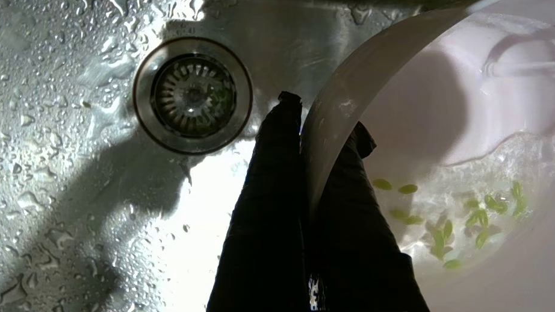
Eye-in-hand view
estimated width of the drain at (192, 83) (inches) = 5
